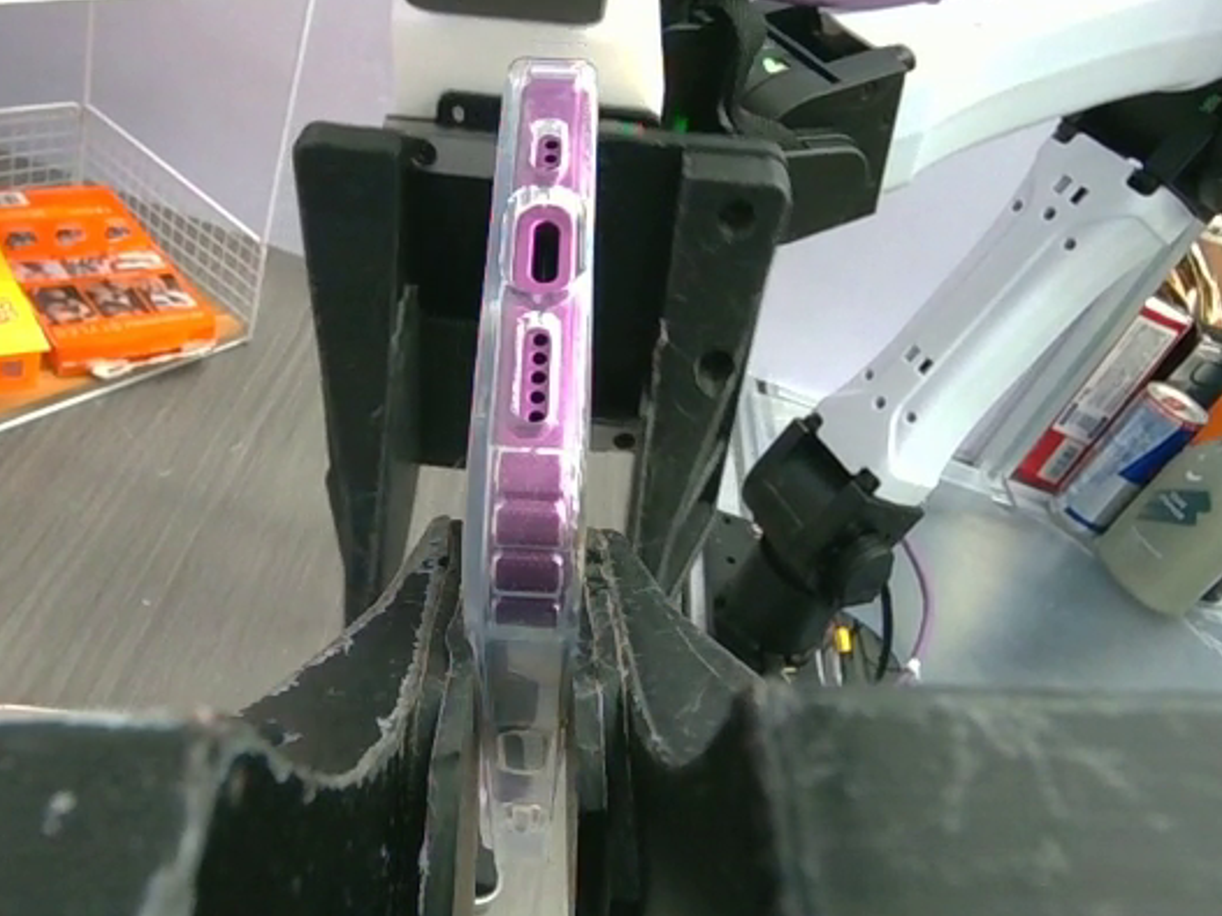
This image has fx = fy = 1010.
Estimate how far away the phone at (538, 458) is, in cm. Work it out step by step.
Physical size ≈ 1.3 cm
Opposite edges: (469, 455), (583, 461)
Apparent size = √((583 - 469)² + (461 - 455)²) = 114 px
Depth = focal length · physical size / apparent size = 1010 · 1.3 / 114 = 11.5 cm
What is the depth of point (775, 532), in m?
0.561
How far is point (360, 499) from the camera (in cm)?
21.1
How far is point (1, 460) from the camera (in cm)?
54.1
